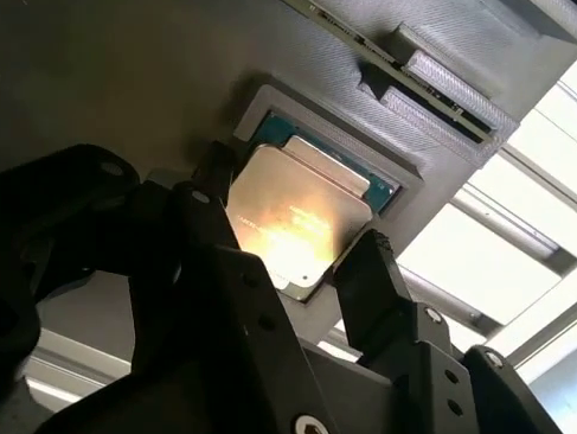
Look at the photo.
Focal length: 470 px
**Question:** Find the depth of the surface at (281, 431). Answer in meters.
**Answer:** 0.059 m or so.

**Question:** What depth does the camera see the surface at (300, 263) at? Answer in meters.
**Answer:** Around 0.152 m.

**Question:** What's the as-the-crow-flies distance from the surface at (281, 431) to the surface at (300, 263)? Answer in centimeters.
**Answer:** approx 9.3 cm

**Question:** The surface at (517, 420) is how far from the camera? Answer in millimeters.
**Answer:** 97 mm from the camera.

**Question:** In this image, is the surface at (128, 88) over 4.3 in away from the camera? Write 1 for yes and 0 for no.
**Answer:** 1

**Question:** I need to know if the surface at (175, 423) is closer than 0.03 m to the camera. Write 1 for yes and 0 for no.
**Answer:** 0

